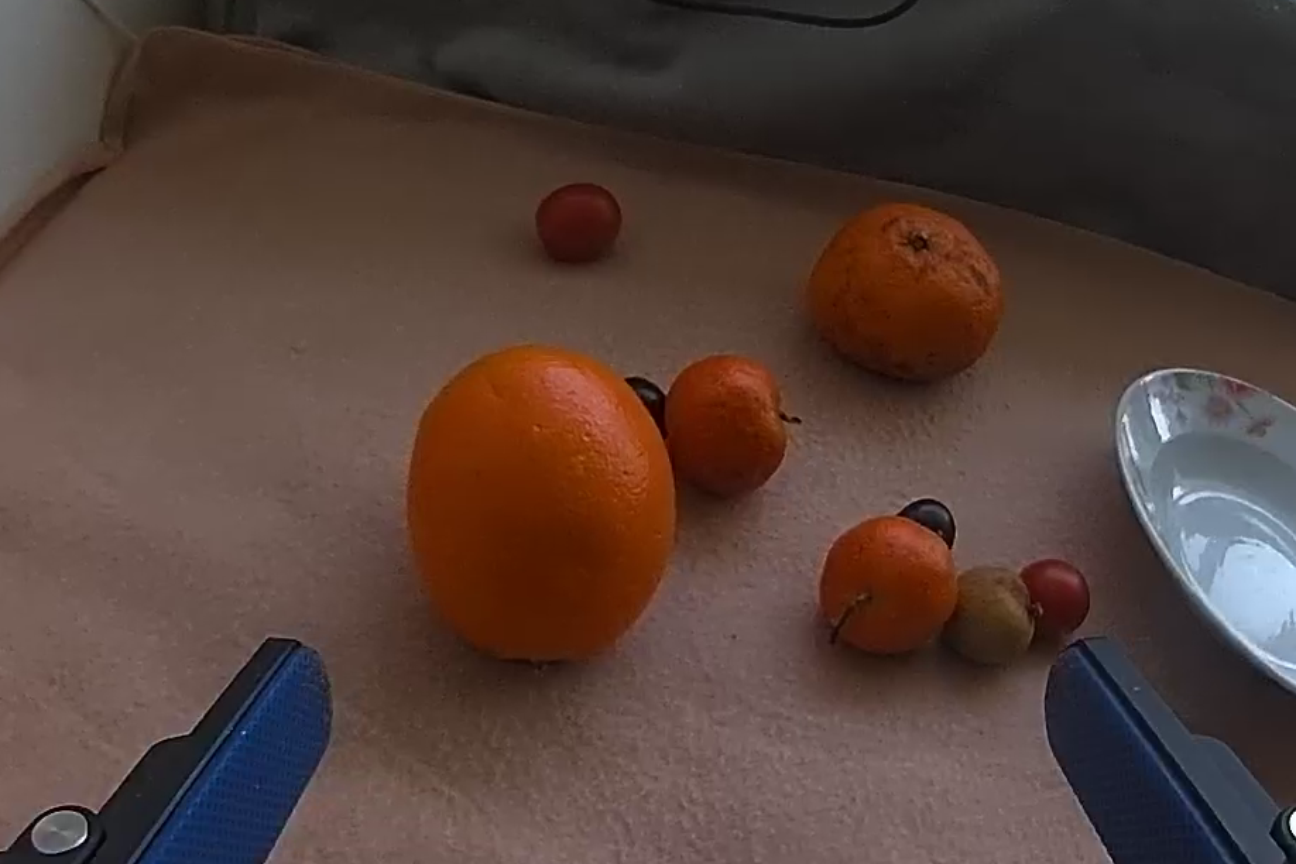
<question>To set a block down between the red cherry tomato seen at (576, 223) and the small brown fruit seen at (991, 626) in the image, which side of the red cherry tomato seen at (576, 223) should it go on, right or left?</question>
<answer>right</answer>
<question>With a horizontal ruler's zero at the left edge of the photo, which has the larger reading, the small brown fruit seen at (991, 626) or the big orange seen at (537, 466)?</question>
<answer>the small brown fruit</answer>
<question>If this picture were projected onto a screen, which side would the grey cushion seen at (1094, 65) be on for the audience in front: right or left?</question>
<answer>right</answer>
